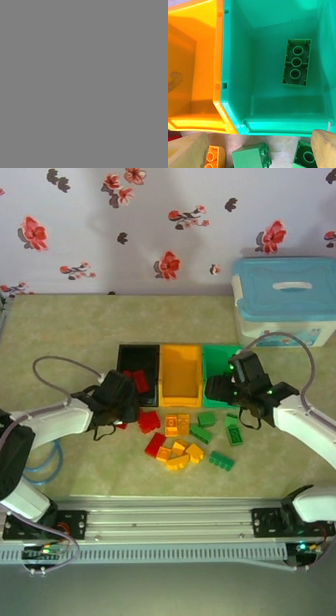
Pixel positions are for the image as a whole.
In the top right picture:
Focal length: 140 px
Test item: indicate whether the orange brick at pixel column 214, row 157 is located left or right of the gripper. Hmm, left.
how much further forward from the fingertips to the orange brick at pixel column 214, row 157 6.5 cm more.
